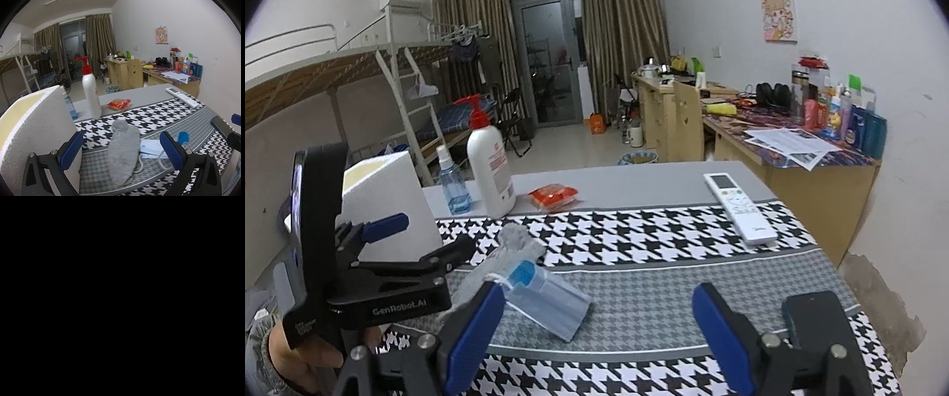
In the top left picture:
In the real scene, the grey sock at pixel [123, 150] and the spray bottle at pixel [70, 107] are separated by 9 inches, point to point.
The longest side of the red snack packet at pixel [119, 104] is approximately 3 inches.
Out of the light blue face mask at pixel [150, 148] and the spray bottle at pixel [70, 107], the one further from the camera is the spray bottle.
